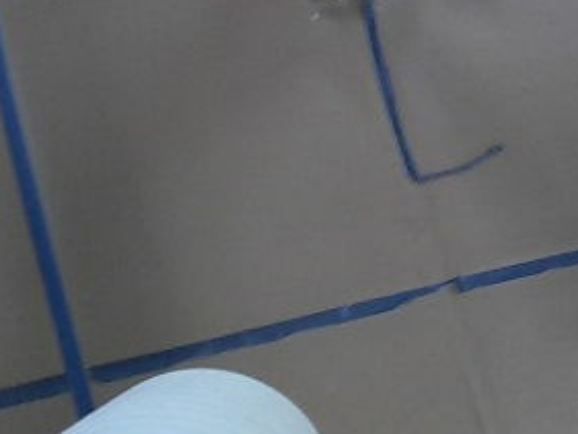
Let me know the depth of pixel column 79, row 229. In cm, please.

About 53.1 cm.

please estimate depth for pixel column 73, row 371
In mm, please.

About 500 mm.

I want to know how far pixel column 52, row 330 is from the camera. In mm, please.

About 504 mm.

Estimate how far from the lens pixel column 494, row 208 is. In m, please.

About 0.650 m.

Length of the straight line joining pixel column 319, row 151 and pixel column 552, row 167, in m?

About 0.183 m.

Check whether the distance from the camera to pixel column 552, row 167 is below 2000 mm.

Yes.

